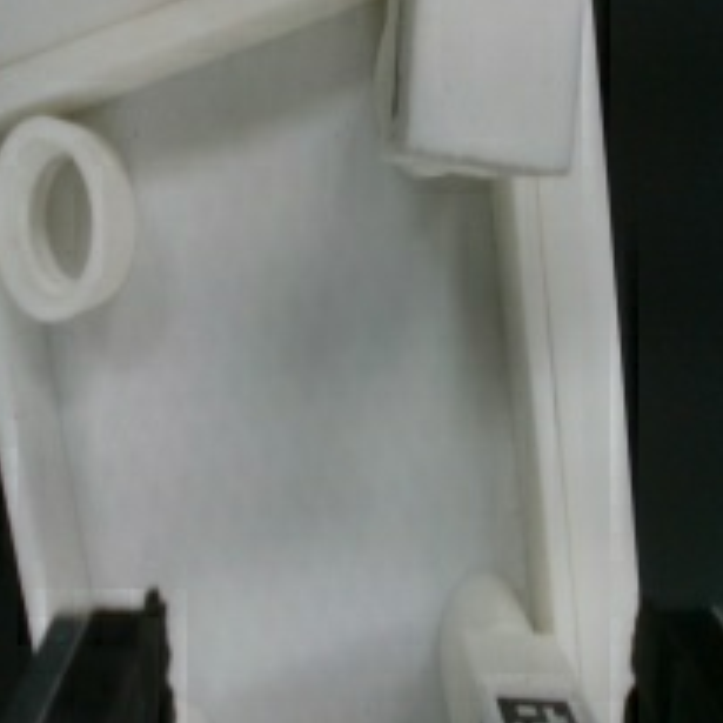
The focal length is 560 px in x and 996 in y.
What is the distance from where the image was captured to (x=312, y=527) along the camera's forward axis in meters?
0.20

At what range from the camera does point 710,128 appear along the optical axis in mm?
193

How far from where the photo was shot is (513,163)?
0.10 meters

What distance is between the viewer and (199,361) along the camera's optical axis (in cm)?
19.0

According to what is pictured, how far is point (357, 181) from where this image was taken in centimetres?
18.7

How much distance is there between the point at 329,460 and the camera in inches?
7.71

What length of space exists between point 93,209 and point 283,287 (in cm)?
5.9

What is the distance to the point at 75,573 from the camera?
0.19m

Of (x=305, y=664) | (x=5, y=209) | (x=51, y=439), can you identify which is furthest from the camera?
(x=305, y=664)

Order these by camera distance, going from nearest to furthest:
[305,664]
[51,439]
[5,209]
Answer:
[5,209] → [51,439] → [305,664]

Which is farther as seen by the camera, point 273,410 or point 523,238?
point 273,410

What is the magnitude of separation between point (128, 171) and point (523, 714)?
0.15 m

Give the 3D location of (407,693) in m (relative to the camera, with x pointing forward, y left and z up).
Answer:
(0.205, -0.017, -0.069)

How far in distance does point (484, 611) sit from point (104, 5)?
0.16m

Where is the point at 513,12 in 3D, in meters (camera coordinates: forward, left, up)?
(0.099, -0.027, 0.035)

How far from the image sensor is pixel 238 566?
0.20m

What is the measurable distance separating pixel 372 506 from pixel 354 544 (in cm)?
1.0

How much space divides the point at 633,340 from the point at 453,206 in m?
0.07

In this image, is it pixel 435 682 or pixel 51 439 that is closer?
pixel 51 439

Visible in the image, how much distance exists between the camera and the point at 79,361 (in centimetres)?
18.7

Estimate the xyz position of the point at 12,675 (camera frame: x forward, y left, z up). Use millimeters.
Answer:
(197, 123, -62)

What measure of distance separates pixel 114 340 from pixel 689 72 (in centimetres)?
20.1

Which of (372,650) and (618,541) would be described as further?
(372,650)
